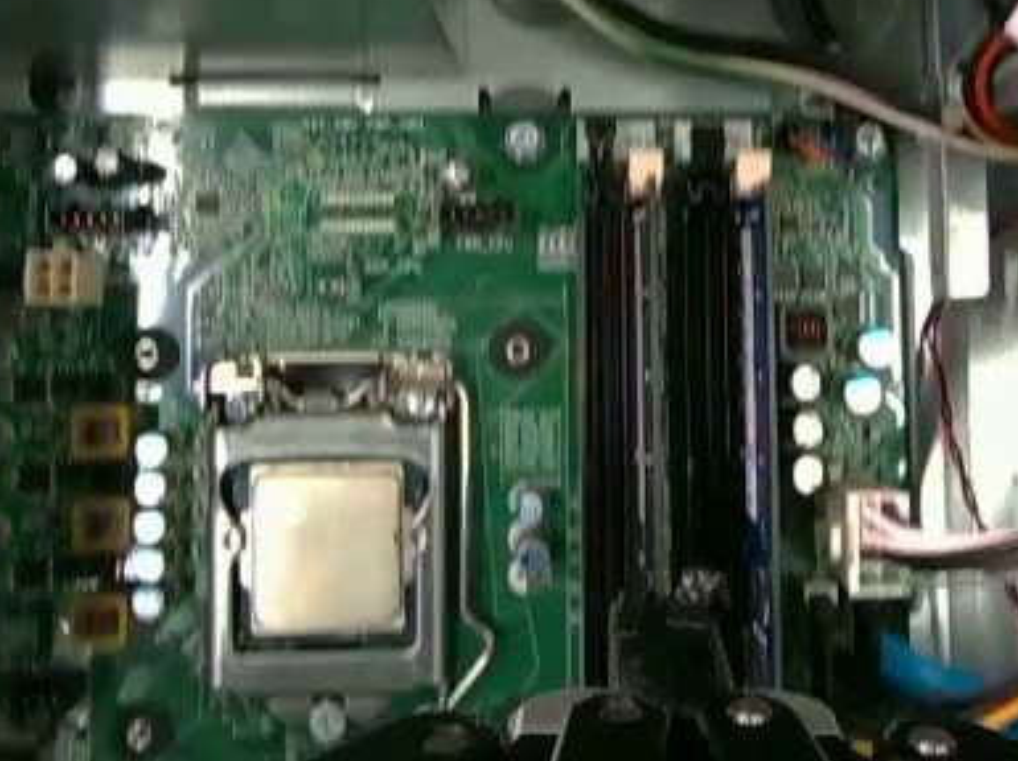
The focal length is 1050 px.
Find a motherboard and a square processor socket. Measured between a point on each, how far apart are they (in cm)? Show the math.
Motherboard: at (199, 447), depth ≈ 21.0 cm
Square processor socket: at (323, 521), depth ≈ 20.6 cm
Gap across the image ≈ 2.9 cm
Depth gap = 21.0 - 20.6 = 0.4 cm
Distance = sqrt(gap across the image^2 + depth gap^2) = sqrt(2.9^2 + 0.4^2) = 2.9 cm
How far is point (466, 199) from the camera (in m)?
0.218
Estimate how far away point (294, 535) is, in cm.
20.6
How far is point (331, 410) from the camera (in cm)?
21.0
